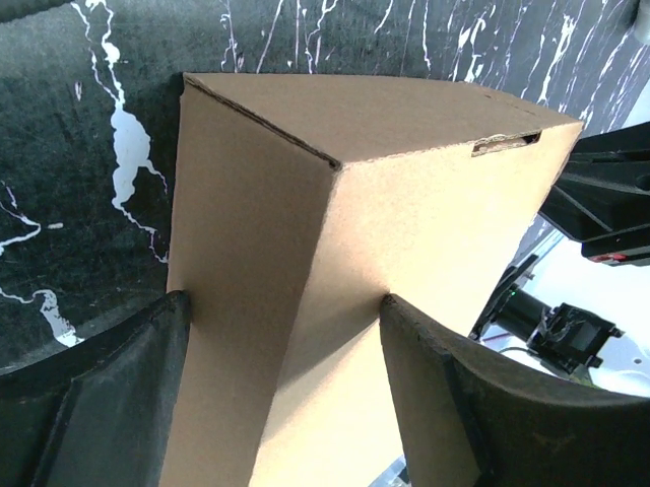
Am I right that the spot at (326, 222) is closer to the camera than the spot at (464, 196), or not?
Yes
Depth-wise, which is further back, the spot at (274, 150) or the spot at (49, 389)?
The spot at (274, 150) sits farther back.
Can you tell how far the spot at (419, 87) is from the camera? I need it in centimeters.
18.4 cm, roughly.
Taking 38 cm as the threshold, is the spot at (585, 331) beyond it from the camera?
Yes
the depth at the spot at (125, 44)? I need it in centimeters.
The spot at (125, 44) sits about 10.3 cm away.
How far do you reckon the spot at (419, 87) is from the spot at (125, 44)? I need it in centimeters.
Straight line: 12.0 cm.
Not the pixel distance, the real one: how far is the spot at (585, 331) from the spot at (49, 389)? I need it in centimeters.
Close to 64.2 cm.
